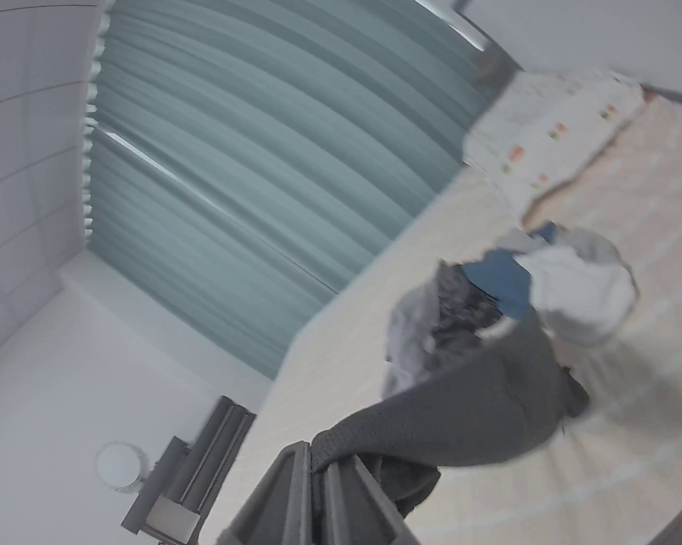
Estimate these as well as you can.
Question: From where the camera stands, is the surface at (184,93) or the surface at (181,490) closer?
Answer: The surface at (184,93)

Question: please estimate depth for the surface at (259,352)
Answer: 2.74 metres

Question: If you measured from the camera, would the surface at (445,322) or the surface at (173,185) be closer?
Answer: The surface at (445,322)

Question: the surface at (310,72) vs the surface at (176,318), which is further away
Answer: The surface at (176,318)

